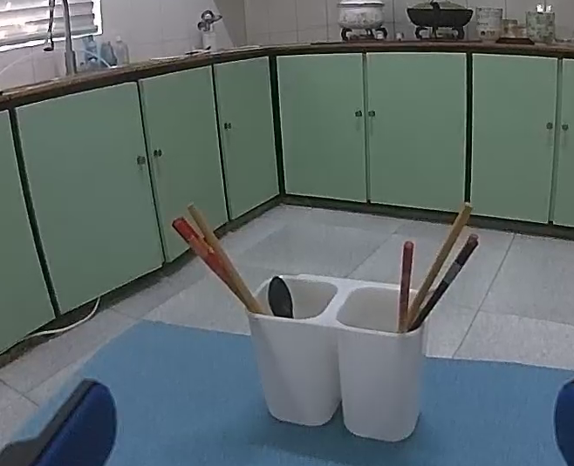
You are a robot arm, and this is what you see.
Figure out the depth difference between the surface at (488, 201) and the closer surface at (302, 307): The gap is 166 centimeters.
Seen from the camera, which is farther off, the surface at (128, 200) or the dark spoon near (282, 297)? The more distant is the surface at (128, 200).
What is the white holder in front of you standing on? The white holder is standing on a blue surface.
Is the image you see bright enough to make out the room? Yes, the room is well enough lit to make out clearly.
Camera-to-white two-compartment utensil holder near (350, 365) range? Approximately 43 centimeters.
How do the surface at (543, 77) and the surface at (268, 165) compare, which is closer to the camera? The surface at (543, 77), I think.
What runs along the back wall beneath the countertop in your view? A row of green cupboards with small dark knobs runs beneath the countertop.
